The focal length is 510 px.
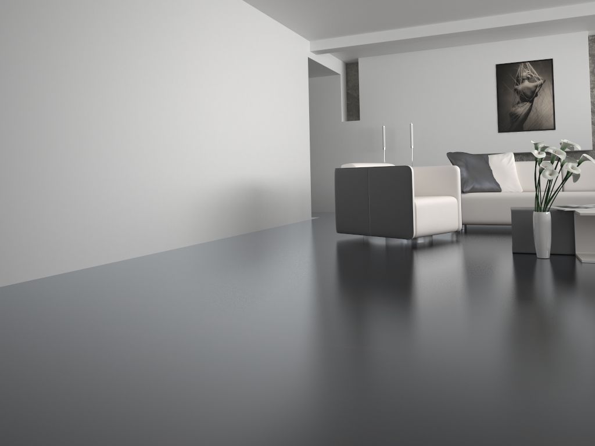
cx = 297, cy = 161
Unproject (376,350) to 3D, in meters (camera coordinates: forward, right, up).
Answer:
(1.69, 0.26, -0.62)

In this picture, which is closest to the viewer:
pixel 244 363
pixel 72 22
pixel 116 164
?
pixel 244 363

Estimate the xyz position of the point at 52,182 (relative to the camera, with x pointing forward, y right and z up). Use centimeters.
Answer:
(321, -154, -13)

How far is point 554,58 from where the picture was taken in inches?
282

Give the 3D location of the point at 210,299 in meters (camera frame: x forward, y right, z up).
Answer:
(2.45, -0.42, -0.66)

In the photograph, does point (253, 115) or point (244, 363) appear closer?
point (244, 363)

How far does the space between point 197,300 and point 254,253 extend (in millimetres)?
1508

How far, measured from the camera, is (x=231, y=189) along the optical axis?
5.17 meters

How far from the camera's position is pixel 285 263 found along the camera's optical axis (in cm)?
346

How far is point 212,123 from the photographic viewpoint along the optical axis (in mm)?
4889

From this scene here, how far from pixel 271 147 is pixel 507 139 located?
3.60m

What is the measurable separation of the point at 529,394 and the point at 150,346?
1.20 meters

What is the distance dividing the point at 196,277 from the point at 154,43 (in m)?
2.08

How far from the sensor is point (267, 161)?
592cm

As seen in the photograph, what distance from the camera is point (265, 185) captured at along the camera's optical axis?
585 cm

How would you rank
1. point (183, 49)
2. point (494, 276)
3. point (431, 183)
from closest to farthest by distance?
point (494, 276) < point (183, 49) < point (431, 183)

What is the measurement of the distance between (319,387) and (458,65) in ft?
23.0

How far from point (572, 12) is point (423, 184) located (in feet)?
9.58

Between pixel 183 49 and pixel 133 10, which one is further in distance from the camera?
pixel 183 49

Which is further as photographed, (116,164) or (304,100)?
(304,100)

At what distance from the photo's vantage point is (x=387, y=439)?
3.66 ft

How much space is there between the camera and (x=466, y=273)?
117 inches

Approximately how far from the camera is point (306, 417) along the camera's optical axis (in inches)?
48.4
